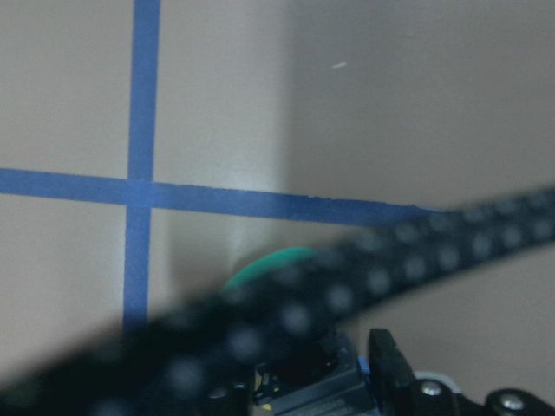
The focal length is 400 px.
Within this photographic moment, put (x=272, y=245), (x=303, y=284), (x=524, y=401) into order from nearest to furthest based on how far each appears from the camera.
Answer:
1. (x=524, y=401)
2. (x=303, y=284)
3. (x=272, y=245)

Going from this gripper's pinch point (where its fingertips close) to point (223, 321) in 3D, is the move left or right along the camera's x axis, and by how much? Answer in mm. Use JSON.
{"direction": "left", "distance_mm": 32}

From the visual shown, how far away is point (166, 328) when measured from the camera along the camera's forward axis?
14.3 centimetres

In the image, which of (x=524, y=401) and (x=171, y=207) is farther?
(x=171, y=207)

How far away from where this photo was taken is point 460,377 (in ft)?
0.552

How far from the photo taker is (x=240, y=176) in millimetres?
169

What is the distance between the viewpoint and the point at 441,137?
16.5cm

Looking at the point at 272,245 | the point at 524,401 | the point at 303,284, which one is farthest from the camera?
the point at 272,245

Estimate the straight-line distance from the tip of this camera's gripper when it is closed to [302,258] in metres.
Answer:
0.038

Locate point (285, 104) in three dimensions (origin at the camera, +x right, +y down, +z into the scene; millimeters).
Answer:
(2, -43, 165)

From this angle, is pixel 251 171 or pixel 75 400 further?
pixel 251 171

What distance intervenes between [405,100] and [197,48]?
0.087 m

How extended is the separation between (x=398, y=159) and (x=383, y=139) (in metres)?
0.010

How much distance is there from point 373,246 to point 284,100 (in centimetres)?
7.1

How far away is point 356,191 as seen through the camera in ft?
0.556

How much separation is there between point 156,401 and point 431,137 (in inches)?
5.46

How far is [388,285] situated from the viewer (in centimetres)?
16.5

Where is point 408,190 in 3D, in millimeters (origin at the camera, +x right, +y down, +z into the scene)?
(54, -8, 169)

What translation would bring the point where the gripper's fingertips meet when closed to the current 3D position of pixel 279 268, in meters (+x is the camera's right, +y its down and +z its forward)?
(-0.013, -0.033, 0.005)

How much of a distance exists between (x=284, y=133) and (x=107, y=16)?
86mm

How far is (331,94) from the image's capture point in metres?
0.164

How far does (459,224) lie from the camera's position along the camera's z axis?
6.72 inches

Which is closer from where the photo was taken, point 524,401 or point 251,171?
point 524,401

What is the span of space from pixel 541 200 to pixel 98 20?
0.654ft

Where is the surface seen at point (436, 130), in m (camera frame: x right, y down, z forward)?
(0.064, -0.032, 0.165)

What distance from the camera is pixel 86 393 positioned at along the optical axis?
0.126 metres
